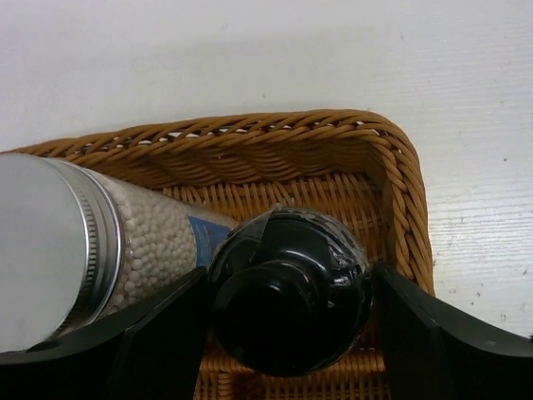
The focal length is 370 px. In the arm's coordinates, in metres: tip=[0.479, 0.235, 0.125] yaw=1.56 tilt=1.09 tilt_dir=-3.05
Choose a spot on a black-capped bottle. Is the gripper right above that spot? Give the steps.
Black-capped bottle: at (289, 303)
Spot straight below the gripper: (292, 273)
Gap right in the image ≈ 0.009 m
Gap up in the image ≈ -0.012 m
Image right, in the arm's axes = (cos(yaw), sin(yaw)) = (cos(1.56), sin(1.56)) = (0.011, 1.000)
Image up, in the arm's axes = (-sin(yaw), cos(yaw)) = (-1.000, 0.011)
Move = gap right × image right + gap up × image up = 0.009 × (0.011, 1.000) + (-0.012) × (-1.000, 0.011) = (0.012, 0.009) m
Goal = tip + move = (0.479, 0.235) + (0.012, 0.009) = (0.491, 0.244) m
Distance to move = √(0.012² + 0.009²) = 0.015 m
Lined up (within 0.02 m)? 0.015 < 0.02, so yes
